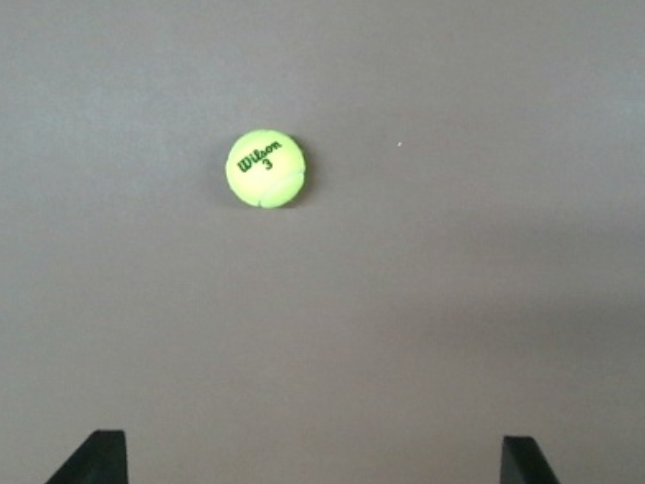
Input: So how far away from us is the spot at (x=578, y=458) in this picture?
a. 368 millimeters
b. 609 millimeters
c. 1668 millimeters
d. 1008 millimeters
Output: b. 609 millimeters
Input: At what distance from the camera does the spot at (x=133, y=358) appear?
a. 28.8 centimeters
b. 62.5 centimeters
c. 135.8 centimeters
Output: b. 62.5 centimeters
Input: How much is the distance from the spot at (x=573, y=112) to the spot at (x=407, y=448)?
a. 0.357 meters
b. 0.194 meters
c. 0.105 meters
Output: a. 0.357 meters
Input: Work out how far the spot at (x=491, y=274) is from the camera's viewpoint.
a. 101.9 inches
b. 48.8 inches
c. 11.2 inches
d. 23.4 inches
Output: d. 23.4 inches
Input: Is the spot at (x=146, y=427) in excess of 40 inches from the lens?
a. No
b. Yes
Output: a. No
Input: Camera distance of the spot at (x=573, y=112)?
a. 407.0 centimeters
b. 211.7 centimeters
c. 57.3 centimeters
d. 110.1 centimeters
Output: c. 57.3 centimeters
